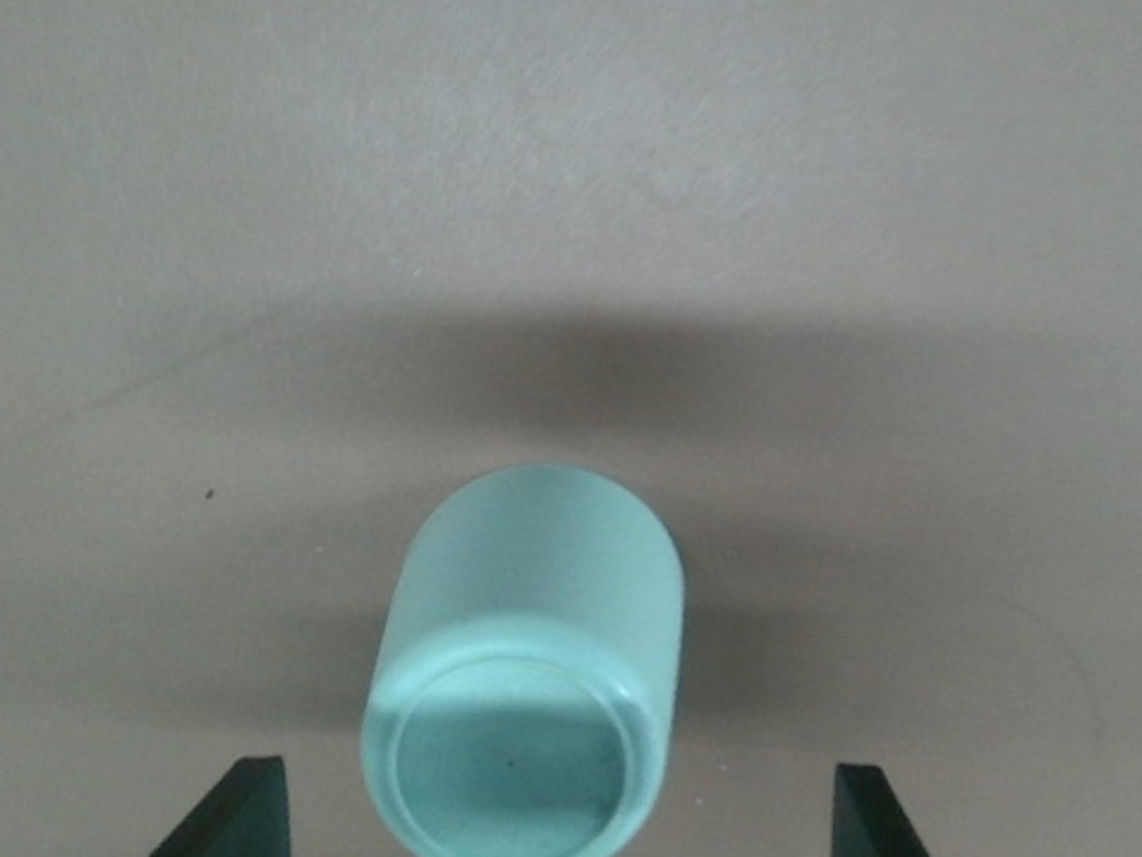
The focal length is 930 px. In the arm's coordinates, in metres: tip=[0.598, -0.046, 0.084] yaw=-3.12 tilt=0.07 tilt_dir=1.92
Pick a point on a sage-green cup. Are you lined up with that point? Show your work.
Sage-green cup: at (530, 673)
Where the gripper would land: (571, 761)
Offset right in the picture ~ -0.007 m
Offset up in the picture ~ 0.018 m
Picture right, in the arm's axes = (cos(yaw), sin(yaw)) = (cos(-3.12), sin(-3.12)) = (-1.000, -0.022)
Picture up, in the arm's axes = (-sin(yaw), cos(yaw)) = (0.022, -1.000)
Move = offset right * picture right + offset up * picture up = -0.007 * (-1.000, -0.022) + 0.018 * (0.022, -1.000) = (0.007, -0.018) m
Goal = tip + move = (0.598, -0.046) + (0.007, -0.018) = (0.605, -0.064) m
Length of the move = sqrt(0.007**2 + (-0.018)**2) = 0.019 m
Lined up (within 0.02 m)? 0.019 < 0.02, so yes
